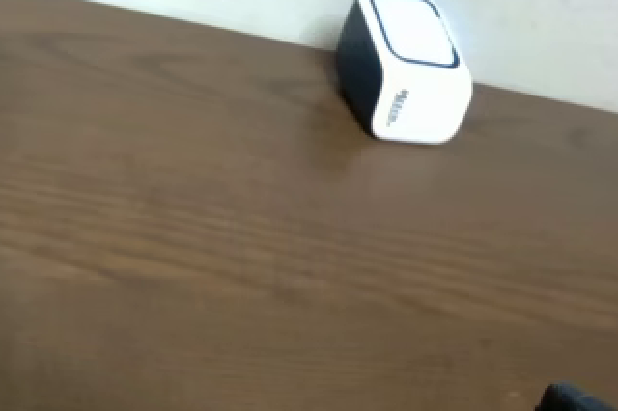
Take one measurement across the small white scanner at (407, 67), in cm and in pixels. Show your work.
Physical size ≈ 11.7 cm
Opposite edges: (336, 53), (470, 80)
Size in pixels = √((470 - 336)² + (80 - 53)²) = 137 px
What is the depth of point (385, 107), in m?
0.491
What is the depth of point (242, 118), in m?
0.479
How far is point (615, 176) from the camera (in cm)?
58.6
